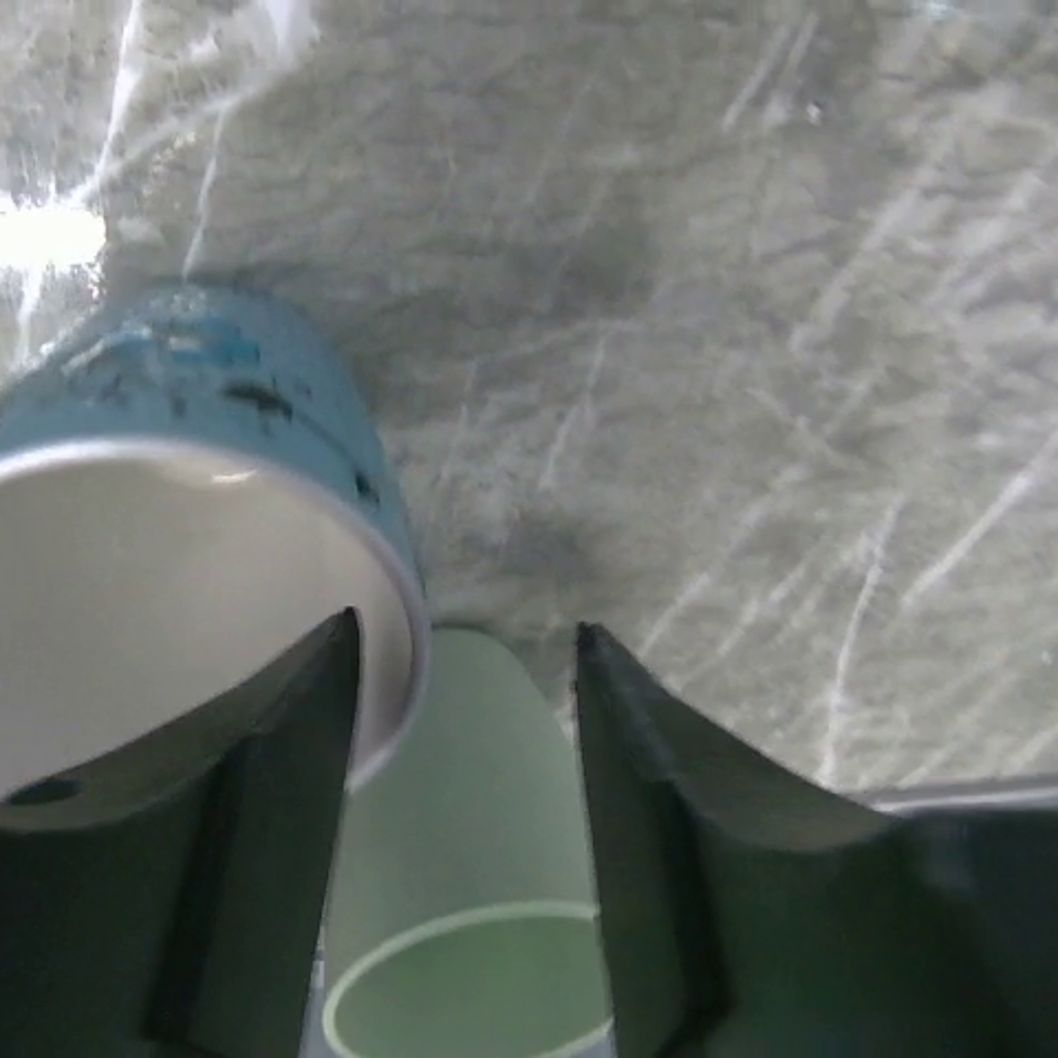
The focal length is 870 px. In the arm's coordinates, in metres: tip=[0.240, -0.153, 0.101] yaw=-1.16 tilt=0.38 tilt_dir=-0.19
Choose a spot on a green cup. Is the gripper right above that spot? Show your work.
Green cup: at (463, 948)
Where the gripper would land: (404, 411)
Error right in the image ≈ 0.001 m
Error up in the image ≈ -0.129 m
Image right, in the arm's axes = (cos(yaw), sin(yaw)) = (cos(-1.16), sin(-1.16)) = (0.399, -0.917)
Image up, in the arm's axes = (-sin(yaw), cos(yaw)) = (0.917, 0.399)
Move = error right × image right + error up × image up = 0.001 × (0.399, -0.917) + (-0.129) × (0.917, 0.399) = (-0.118, -0.052) m
New position = tip + move = (0.240, -0.153) + (-0.118, -0.052) = (0.122, -0.205) m
Length of the move = √((-0.118)² + (-0.052)²) = 0.129 m
Lined up (within 0.02 m)? 0.129 ≥ 0.02, so no
